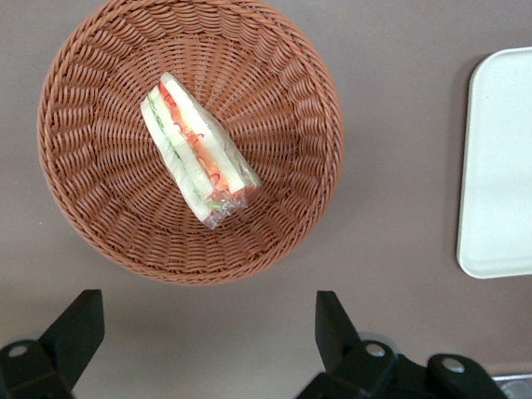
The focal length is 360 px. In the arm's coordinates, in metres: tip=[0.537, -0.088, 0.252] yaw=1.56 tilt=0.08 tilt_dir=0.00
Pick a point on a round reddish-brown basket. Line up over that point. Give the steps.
Round reddish-brown basket: at (233, 49)
Where the gripper would land: (222, 210)
Gap right in the image ≈ 0.009 m
Gap up in the image ≈ 0.130 m
Image right, in the arm's axes = (cos(yaw), sin(yaw)) = (cos(1.56), sin(1.56)) = (0.011, 1.000)
Image up, in the arm's axes = (-sin(yaw), cos(yaw)) = (-1.000, 0.011)
Move = gap right * image right + gap up * image up = 0.009 * (0.011, 1.000) + 0.130 * (-1.000, 0.011) = (-0.130, 0.010) m
New position = tip + move = (0.537, -0.088) + (-0.130, 0.010) = (0.407, -0.078) m
Distance to move = sqrt((-0.130)^2 + 0.010^2) = 0.130 m
Lined up before moving (within 0.02 m)? 0.130 >= 0.02, so no
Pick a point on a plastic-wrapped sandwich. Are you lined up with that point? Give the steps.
Plastic-wrapped sandwich: at (216, 182)
Where the gripper would land: (222, 210)
Gap right in the image ≈ -0.004 m
Gap up in the image ≈ 0.020 m
Image right, in the arm's axes = (cos(yaw), sin(yaw)) = (cos(1.56), sin(1.56)) = (0.011, 1.000)
Image up, in the arm's axes = (-sin(yaw), cos(yaw)) = (-1.000, 0.011)
Move = gap right * image right + gap up * image up = -0.004 * (0.011, 1.000) + 0.020 * (-1.000, 0.011) = (-0.020, -0.004) m
New position = tip + move = (0.537, -0.088) + (-0.020, -0.004) = (0.517, -0.092) m
Distance to move = sqrt((-0.020)^2 + (-0.004)^2) = 0.02040 m
Lined up (within 0.02 m)? 0.02040 >= 0.02, so no
